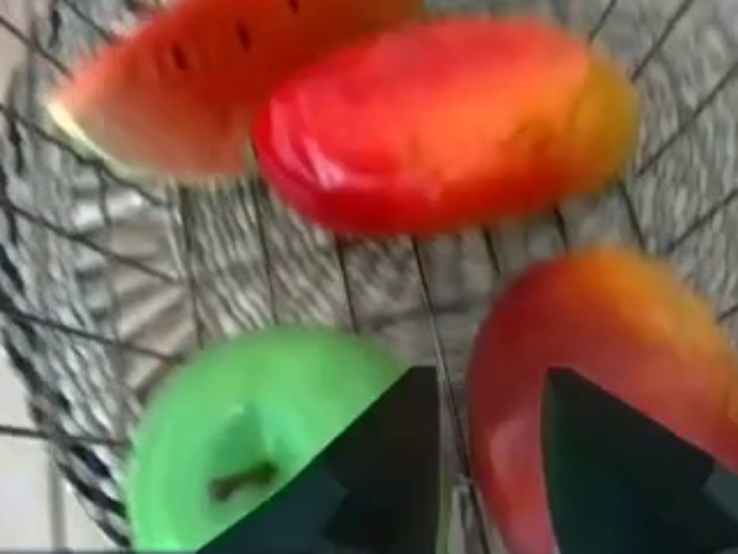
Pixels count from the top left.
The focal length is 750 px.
Operator: If someone looks at this photo as it is, which side, right or left, should they search for the green apple?
Robot: left
Operator: Was the camera aimed too far left to have the green apple centred?
Robot: no
